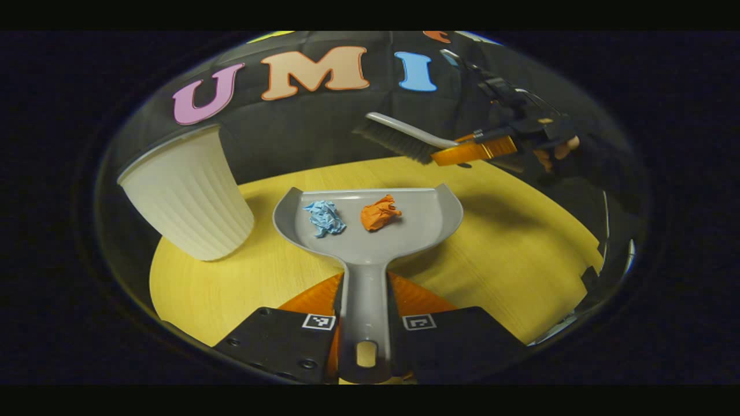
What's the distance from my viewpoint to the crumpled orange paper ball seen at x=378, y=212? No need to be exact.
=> 198mm
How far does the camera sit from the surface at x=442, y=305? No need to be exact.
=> 84mm
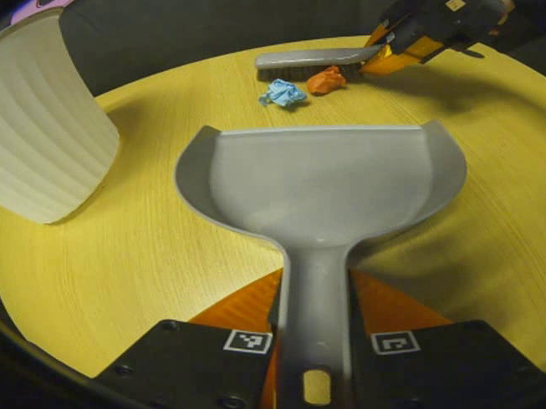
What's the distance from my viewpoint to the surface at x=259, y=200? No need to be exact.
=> 192mm
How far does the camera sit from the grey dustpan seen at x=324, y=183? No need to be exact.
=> 190mm
